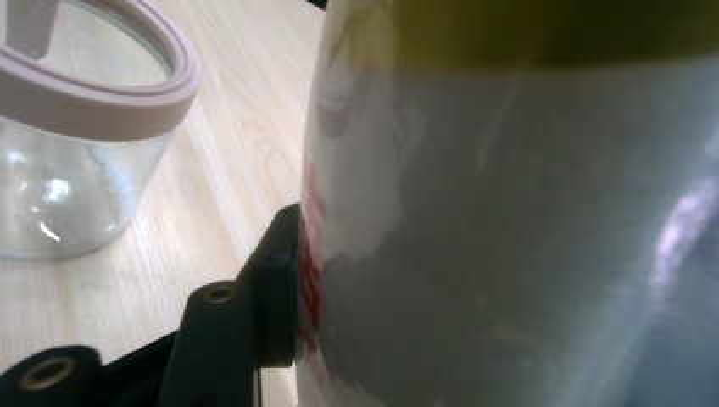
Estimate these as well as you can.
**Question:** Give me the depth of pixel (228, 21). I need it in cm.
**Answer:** 37.7cm

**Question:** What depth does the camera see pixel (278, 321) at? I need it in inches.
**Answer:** 2.9in

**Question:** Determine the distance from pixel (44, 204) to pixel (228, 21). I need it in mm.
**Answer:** 289mm

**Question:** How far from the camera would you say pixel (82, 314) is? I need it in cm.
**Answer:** 15.0cm

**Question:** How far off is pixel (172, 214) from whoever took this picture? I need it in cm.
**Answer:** 20.4cm

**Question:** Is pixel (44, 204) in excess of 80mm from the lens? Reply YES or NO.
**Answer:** YES

